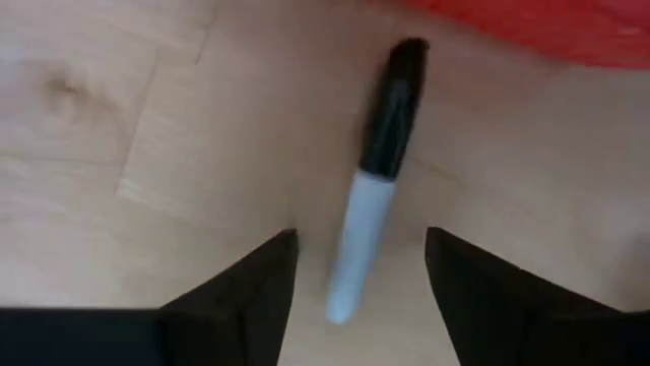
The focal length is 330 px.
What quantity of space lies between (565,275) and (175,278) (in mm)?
138

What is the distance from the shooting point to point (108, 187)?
0.102m

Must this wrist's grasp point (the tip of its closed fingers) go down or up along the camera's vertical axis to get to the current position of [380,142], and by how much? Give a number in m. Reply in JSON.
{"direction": "up", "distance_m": 0.030}

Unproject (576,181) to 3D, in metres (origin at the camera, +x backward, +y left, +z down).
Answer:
(-0.111, -0.085, -0.001)

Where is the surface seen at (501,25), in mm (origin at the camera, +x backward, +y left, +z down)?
(-95, -51, -46)

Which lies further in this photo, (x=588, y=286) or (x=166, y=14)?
(x=588, y=286)

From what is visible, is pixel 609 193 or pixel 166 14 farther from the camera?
pixel 609 193

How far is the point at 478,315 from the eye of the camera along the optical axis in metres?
0.074

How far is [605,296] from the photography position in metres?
0.122

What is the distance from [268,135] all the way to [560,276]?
0.377 feet

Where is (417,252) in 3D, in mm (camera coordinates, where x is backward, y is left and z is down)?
(-114, -32, 24)

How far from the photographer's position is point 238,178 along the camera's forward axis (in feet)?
0.341

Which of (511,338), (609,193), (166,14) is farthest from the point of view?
(609,193)

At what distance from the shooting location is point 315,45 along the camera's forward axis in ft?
0.318

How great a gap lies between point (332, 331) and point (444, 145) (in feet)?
0.246

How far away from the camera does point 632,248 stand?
0.118 metres

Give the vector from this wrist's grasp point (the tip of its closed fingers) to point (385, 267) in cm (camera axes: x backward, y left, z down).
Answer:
(-0.4, -1.0, 1.0)

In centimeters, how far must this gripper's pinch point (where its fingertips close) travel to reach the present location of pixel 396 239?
1.3

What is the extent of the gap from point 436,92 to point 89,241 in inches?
4.71

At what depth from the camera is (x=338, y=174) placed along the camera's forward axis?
0.347 feet

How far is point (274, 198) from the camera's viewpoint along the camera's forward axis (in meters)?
0.106

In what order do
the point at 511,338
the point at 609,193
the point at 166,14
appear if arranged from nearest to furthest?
the point at 511,338
the point at 166,14
the point at 609,193

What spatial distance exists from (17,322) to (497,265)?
0.270 feet

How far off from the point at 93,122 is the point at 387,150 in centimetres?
8.7

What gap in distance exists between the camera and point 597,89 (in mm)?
105

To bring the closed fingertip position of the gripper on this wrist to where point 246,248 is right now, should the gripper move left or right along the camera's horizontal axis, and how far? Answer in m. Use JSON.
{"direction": "left", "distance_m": 0.037}
